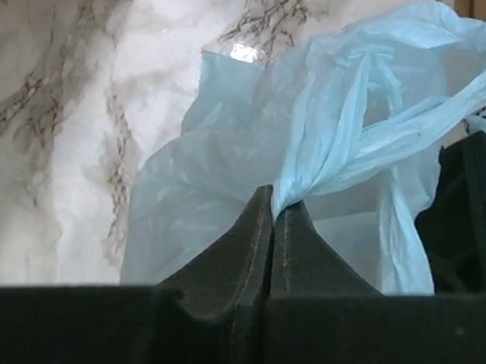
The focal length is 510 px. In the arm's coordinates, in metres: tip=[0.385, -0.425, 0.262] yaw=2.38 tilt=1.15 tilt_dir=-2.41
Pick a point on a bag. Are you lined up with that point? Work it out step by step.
Bag: at (342, 125)
Where the gripper would land if lowered vertically: (278, 199)
Error right in the picture: about 0.017 m
Error up in the picture: about 0.019 m
Picture right, in the arm's axes = (cos(yaw), sin(yaw)) = (cos(2.38), sin(2.38)) = (-0.724, 0.690)
Picture up, in the arm's axes = (-sin(yaw), cos(yaw)) = (-0.690, -0.724)
Move = error right * picture right + error up * picture up = 0.017 * (-0.724, 0.690) + 0.019 * (-0.690, -0.724) = (-0.025, -0.002) m
Goal = tip + move = (0.385, -0.425) + (-0.025, -0.002) = (0.360, -0.427) m
Distance to move = sqrt((-0.025)^2 + (-0.002)^2) = 0.025 m
Lined up (within 0.02 m)? 0.025 >= 0.02, so no
